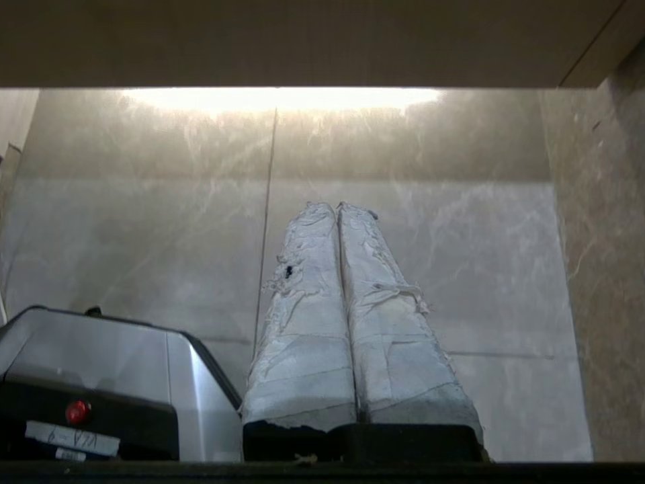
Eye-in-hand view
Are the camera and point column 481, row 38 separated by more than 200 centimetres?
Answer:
no
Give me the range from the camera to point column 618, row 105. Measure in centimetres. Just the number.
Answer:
68.8
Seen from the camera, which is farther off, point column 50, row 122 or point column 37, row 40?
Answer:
point column 50, row 122
